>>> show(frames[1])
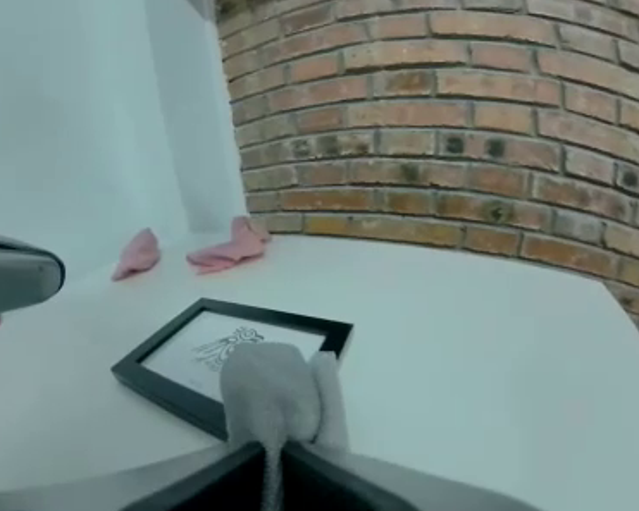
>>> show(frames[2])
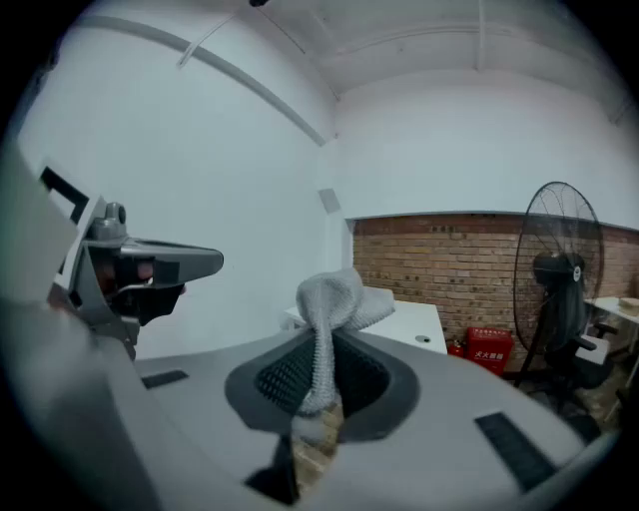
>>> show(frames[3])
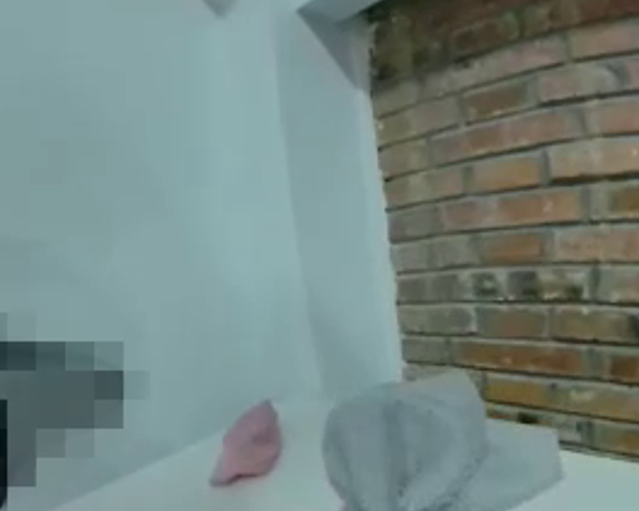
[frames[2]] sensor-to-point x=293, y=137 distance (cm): 100.3
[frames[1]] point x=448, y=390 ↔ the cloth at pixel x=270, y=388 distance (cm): 11.4
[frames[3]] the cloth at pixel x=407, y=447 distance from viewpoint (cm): 10.1
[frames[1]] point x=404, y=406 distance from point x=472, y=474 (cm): 5.2
